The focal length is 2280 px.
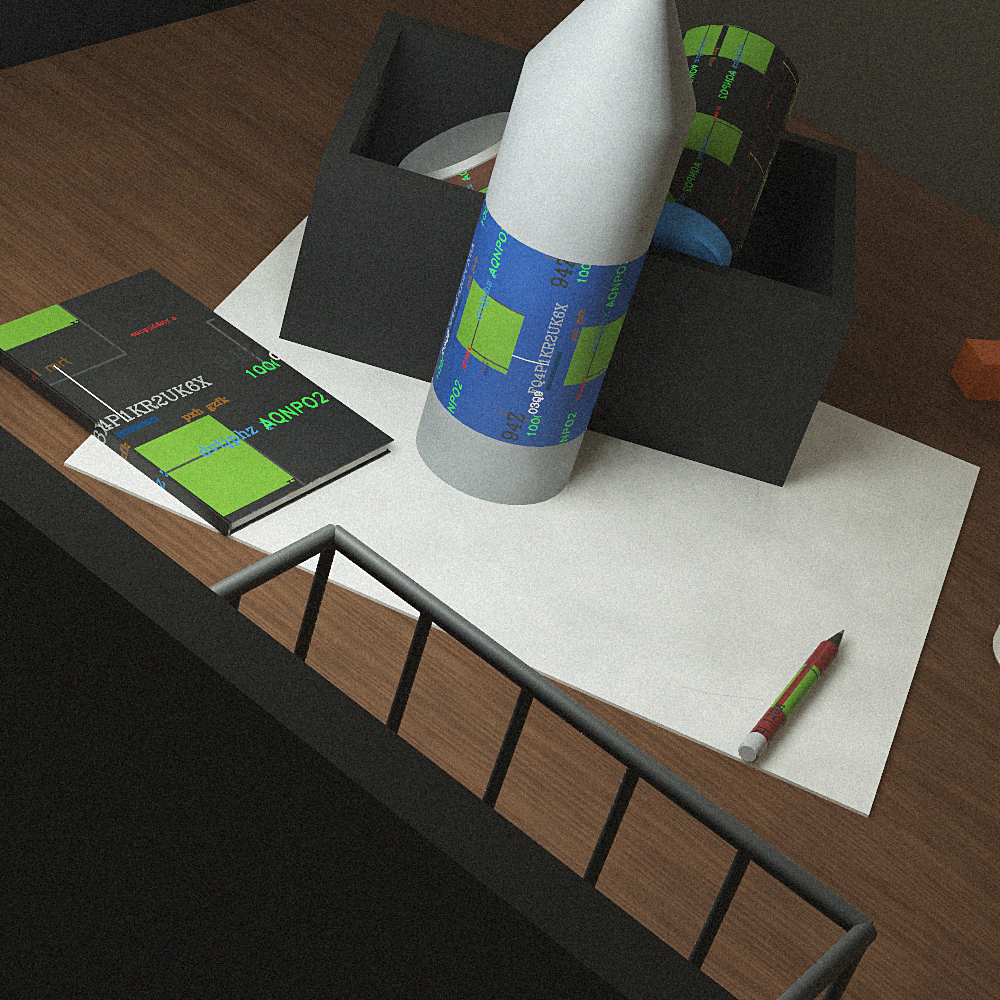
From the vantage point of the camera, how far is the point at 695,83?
1264 millimetres

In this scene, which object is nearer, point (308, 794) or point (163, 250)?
point (308, 794)

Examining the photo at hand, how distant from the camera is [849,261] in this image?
4.220 feet

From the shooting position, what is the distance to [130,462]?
1171mm

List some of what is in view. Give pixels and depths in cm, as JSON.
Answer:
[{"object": "pen", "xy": [789, 699], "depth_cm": 114.0}]

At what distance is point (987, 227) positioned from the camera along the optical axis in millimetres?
1644

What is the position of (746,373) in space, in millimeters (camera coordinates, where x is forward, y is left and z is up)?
(1268, -137, 70)

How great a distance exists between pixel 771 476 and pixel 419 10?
56.0 cm

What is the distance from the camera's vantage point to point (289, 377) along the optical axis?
125.3 cm

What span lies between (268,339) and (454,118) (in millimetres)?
213

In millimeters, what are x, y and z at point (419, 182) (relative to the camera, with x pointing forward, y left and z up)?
(1232, 43, 171)

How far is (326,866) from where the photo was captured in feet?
1.76

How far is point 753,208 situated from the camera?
126.5 centimetres

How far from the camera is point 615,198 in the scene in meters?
1.12

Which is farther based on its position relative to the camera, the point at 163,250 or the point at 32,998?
the point at 163,250

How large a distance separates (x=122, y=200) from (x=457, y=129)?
8.23 inches

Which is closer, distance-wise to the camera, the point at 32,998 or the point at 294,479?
the point at 32,998

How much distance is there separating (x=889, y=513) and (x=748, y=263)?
21.2cm
